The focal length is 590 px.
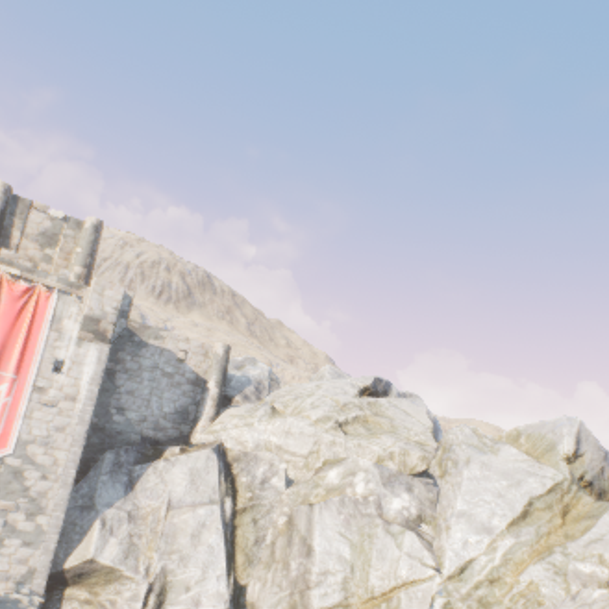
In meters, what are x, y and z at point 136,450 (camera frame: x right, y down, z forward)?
(-8.96, 8.01, 30.96)

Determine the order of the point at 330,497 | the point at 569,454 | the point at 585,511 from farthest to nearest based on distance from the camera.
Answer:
the point at 330,497 > the point at 569,454 > the point at 585,511

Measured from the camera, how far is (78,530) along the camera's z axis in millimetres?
27026

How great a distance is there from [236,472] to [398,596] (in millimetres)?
11740

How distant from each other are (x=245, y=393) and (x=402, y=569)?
610 inches

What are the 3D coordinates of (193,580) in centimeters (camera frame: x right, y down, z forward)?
(-516, 1284, 2564)

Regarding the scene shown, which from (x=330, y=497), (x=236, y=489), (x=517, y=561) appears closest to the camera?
(x=517, y=561)

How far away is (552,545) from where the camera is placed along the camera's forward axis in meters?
22.5

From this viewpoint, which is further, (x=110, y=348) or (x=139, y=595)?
(x=110, y=348)

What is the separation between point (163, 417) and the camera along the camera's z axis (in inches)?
1270

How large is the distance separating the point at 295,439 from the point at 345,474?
4067mm

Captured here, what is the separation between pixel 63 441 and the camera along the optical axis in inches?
1063

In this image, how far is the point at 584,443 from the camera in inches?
1044

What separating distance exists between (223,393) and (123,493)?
7.97 metres

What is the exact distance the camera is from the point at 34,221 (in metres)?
34.5

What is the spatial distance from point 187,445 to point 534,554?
18.7m

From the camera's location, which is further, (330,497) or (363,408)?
(363,408)

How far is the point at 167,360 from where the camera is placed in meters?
33.2

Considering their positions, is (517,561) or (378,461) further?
(378,461)

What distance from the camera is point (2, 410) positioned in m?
26.2

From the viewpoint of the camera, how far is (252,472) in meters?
30.4

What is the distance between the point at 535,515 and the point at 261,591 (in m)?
12.7

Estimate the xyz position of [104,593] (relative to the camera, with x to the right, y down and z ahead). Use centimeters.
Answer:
(-918, 1331, 2542)
